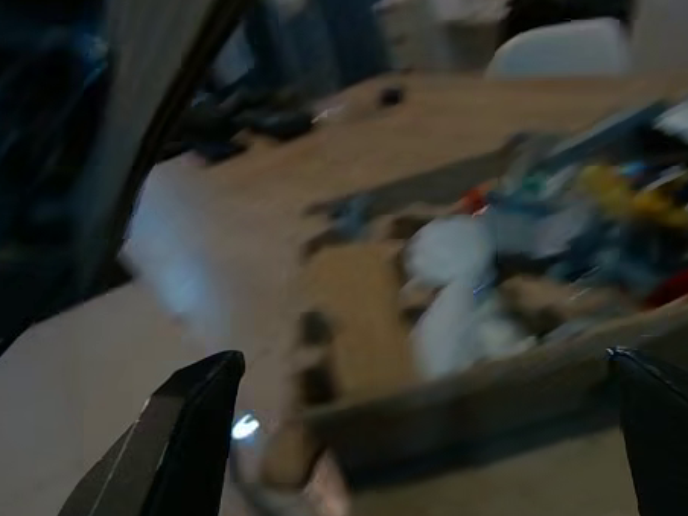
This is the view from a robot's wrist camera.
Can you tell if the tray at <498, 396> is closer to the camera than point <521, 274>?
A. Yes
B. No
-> A.
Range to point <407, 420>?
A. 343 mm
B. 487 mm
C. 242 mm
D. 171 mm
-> C.
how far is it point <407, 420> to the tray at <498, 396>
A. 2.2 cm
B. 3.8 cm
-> B.
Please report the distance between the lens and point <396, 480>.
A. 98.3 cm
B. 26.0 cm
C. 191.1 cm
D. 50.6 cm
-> B.
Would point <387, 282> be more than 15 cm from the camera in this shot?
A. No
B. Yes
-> B.
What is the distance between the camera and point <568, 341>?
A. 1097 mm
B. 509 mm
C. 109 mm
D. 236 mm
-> D.
